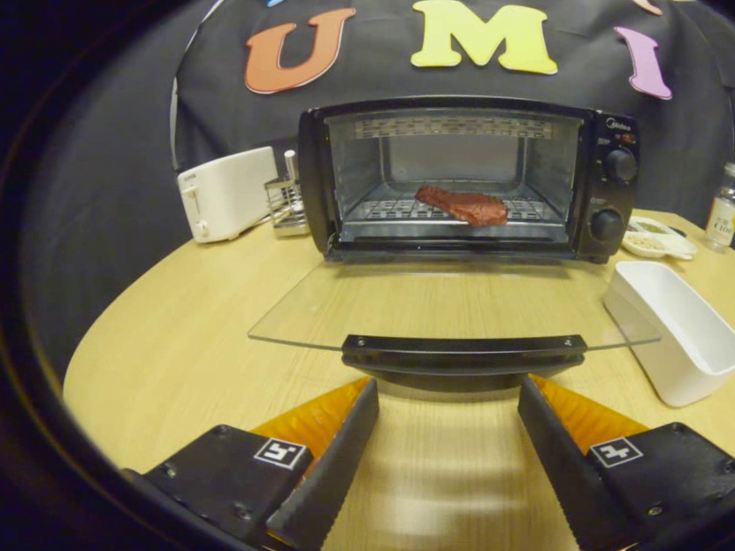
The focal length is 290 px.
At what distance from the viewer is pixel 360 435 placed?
0.366 feet

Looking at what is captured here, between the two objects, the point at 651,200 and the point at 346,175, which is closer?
the point at 346,175

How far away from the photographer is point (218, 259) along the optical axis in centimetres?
42.3

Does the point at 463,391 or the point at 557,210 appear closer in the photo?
the point at 463,391

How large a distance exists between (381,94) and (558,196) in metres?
0.511

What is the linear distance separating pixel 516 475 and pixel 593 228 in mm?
261

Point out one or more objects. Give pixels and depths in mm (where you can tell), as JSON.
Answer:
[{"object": "white toaster", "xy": [226, 192], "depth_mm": 445}, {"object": "glass bottle", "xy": [724, 210]}, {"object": "black toaster oven", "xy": [612, 187], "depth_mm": 183}, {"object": "metal rack", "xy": [287, 205]}, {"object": "small plate", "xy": [659, 238], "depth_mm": 252}, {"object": "empty white rectangular dish", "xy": [677, 329]}]

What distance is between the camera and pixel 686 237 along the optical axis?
0.267m

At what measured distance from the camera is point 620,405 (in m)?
0.107

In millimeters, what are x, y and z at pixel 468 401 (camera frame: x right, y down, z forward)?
(56, 89, 151)

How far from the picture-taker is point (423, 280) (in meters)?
0.275

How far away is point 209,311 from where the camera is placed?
29.1 centimetres

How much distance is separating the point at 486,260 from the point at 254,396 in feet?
0.873

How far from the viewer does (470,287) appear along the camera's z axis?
255mm

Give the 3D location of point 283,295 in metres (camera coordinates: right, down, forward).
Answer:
(-0.092, 0.024, 0.296)

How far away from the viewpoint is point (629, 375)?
122mm

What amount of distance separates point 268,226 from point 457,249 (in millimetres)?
388

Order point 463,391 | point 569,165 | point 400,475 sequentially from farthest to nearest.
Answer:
point 569,165, point 463,391, point 400,475
